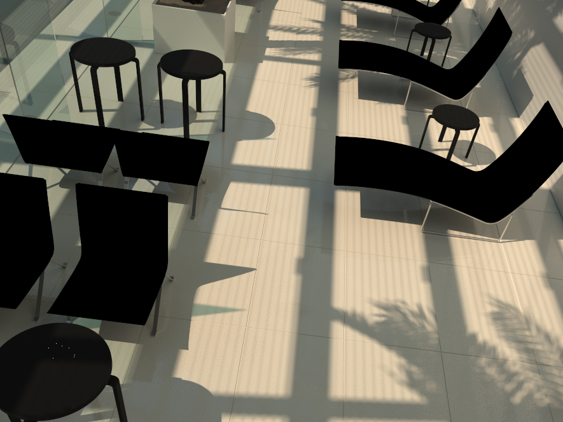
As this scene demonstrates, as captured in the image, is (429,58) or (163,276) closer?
(163,276)

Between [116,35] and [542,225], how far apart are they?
20.8ft

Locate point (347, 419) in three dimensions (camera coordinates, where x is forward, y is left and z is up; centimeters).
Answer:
(388, -48, -152)

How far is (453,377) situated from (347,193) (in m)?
2.52

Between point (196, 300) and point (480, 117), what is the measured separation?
5164 millimetres

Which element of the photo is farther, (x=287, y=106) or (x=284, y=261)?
(x=287, y=106)

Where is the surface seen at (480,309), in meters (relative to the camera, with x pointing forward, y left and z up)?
(4.93, -1.81, -0.89)

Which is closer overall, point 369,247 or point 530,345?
point 530,345

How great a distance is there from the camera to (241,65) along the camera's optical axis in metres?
8.46

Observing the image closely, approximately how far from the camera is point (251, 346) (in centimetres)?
435

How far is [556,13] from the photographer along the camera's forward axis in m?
8.09

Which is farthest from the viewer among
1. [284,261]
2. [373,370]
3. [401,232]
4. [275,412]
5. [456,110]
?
[456,110]

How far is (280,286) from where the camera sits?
4.93m

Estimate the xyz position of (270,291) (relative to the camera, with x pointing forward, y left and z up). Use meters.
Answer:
(4.86, 0.10, -0.71)

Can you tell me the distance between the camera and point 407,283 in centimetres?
511

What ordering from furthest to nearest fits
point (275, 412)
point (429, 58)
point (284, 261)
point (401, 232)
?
point (429, 58) > point (401, 232) > point (284, 261) > point (275, 412)

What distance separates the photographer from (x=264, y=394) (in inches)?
157

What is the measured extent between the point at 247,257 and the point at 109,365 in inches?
85.9

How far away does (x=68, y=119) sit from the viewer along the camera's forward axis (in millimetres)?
6151

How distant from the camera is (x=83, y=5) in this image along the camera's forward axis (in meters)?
7.63

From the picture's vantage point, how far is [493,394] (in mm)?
4180

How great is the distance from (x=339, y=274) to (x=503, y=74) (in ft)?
18.4

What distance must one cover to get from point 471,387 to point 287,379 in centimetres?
147
